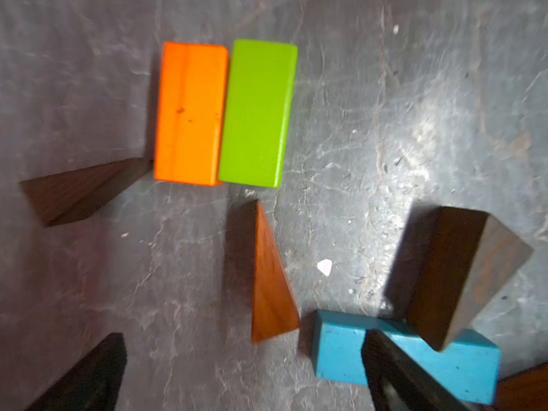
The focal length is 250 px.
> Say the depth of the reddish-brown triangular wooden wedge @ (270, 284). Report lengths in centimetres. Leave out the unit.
12.1
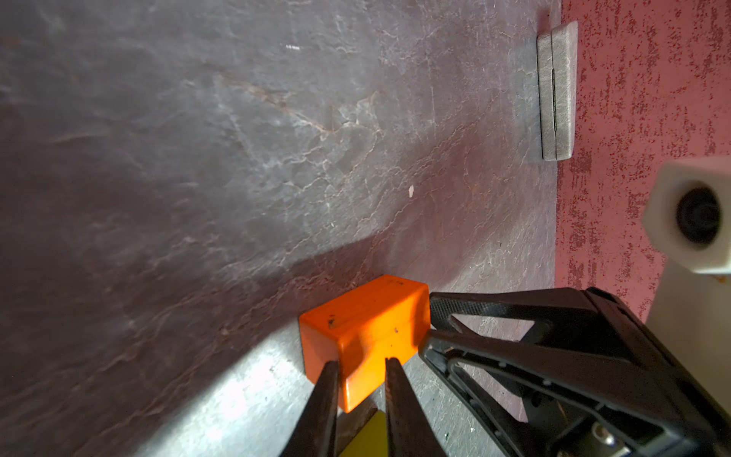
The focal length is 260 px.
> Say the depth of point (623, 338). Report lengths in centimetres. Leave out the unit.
11.2
